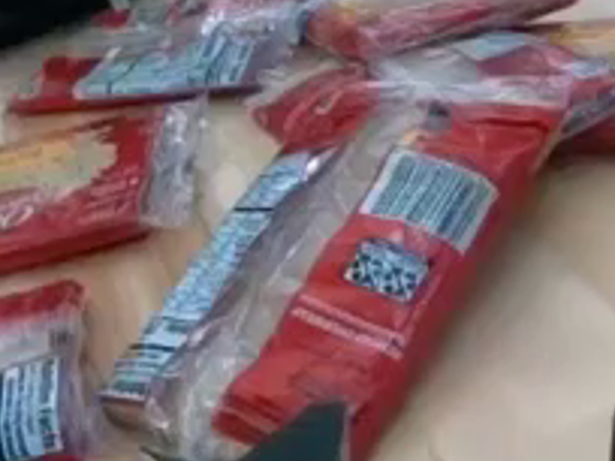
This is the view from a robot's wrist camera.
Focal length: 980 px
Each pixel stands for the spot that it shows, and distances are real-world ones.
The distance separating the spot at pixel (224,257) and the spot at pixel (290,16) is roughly 23.9 cm.
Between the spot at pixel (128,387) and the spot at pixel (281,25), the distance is 27.5 cm.
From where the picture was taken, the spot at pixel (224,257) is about 33.6 cm away.
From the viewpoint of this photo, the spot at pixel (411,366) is 29.3 cm away.
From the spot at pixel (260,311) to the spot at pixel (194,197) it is 14.4 cm.
